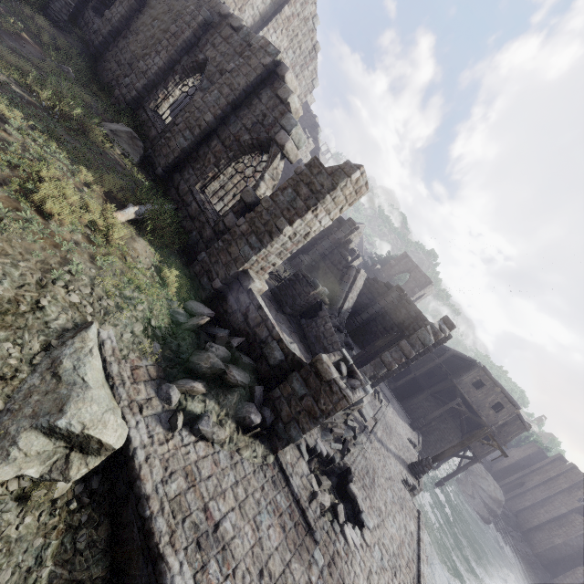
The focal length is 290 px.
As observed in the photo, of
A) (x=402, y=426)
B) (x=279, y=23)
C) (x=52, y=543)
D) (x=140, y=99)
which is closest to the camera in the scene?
(x=52, y=543)

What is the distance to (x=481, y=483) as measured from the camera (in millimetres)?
41969

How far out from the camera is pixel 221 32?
1145 cm

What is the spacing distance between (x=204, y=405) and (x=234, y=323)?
2.96 m

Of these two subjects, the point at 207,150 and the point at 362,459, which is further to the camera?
the point at 362,459

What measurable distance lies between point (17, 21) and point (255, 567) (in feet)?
61.7

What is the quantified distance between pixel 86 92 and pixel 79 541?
45.3 feet

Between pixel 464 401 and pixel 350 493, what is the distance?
25.9 m

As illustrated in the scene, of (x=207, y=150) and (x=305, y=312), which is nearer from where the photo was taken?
(x=207, y=150)

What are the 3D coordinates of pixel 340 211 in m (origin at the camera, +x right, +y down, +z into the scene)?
(1.48, -2.45, 8.88)

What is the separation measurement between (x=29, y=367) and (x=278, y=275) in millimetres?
11953

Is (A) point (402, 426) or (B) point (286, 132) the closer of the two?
(B) point (286, 132)

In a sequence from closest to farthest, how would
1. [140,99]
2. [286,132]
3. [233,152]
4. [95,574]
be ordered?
[95,574] < [286,132] < [233,152] < [140,99]

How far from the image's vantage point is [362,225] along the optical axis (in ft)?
158

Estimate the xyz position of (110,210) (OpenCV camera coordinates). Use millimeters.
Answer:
(-4303, -1940, 6938)

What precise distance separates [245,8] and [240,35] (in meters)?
8.51

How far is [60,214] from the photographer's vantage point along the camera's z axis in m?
5.57

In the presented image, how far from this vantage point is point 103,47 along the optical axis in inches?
578

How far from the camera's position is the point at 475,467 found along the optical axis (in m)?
45.1

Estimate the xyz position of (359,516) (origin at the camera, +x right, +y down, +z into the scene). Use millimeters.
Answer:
(2063, 6824, 8859)

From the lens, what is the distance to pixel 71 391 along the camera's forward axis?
3951 mm

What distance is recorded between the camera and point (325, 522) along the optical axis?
704cm

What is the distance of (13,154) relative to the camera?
5.59 metres
